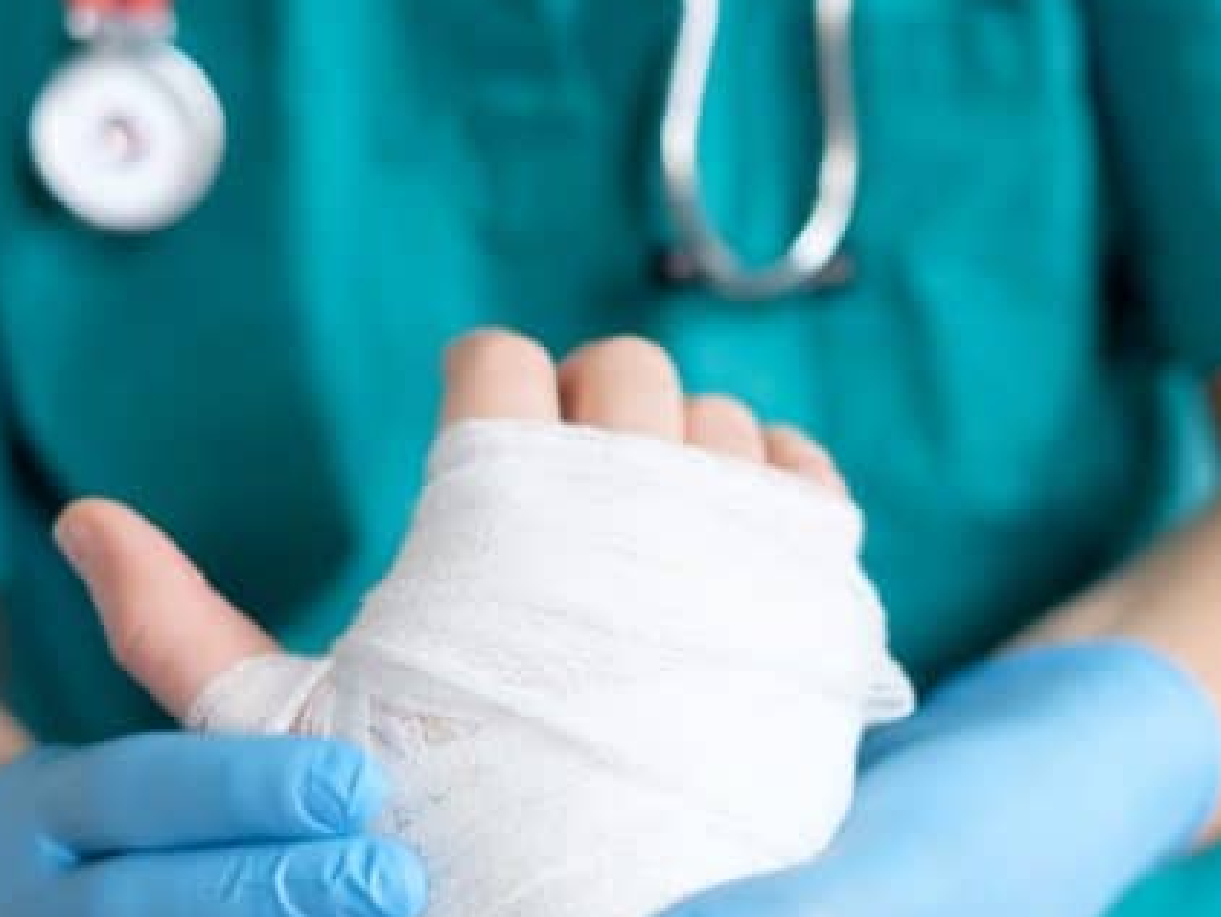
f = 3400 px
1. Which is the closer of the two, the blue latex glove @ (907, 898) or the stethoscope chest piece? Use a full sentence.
In the comparison between the blue latex glove @ (907, 898) and the stethoscope chest piece, the closer to the camera is the blue latex glove.
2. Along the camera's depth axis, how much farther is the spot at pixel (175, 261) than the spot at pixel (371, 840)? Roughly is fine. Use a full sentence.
How much farther the spot at pixel (175, 261) is than the spot at pixel (371, 840) from the camera: 18 centimeters.
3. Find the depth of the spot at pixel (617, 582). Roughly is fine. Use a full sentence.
The distance from the camera to the spot at pixel (617, 582) is 67 centimeters.
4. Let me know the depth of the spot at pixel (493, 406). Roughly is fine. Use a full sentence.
From the viewpoint of this photo, the spot at pixel (493, 406) is 70 centimeters away.
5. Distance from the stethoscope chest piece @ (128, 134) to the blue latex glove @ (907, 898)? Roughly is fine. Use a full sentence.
The stethoscope chest piece @ (128, 134) lies at a distance from the blue latex glove @ (907, 898) of about 28 centimeters.
